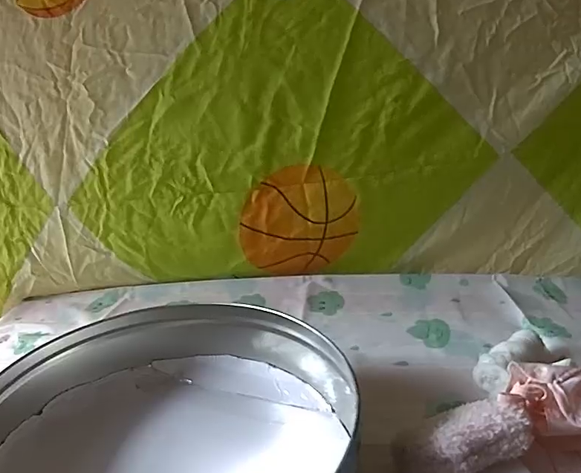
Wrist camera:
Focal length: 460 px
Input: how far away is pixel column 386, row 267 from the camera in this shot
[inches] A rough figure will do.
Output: 23in
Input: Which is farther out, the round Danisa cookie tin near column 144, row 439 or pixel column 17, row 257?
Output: pixel column 17, row 257
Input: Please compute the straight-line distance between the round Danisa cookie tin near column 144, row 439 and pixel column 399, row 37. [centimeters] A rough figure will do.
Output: 47cm
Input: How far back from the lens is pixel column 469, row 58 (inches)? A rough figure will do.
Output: 19in
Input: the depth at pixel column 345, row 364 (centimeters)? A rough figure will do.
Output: 25cm
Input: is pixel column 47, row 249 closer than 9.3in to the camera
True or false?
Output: false
